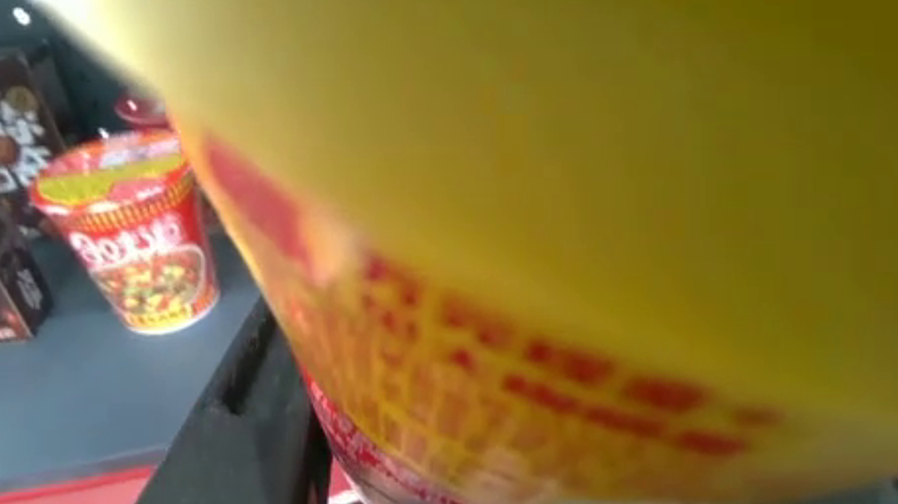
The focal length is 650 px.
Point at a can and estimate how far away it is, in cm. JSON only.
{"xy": [115, 191], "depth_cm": 35.2}
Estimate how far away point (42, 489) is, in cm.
32.4
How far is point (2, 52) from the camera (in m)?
0.435
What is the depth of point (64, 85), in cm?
48.8
